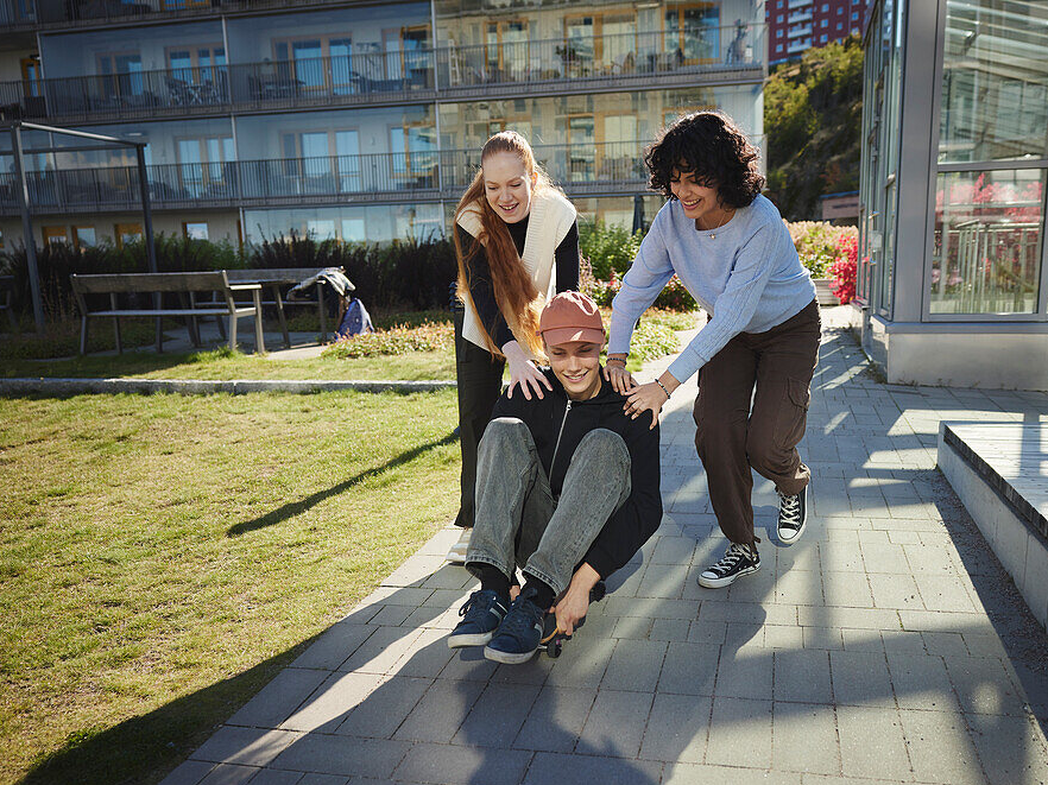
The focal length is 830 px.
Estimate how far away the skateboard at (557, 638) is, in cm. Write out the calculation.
Edge pixels: (604, 580), (547, 655)
Real span ≈ 33.4 cm
Apparent span = √((604 − 547)² + (655 − 580)²) = 94 px
Distance from the camera = focal length × real span / apparent span = 830 × 33.4 / 94 = 294.9 cm
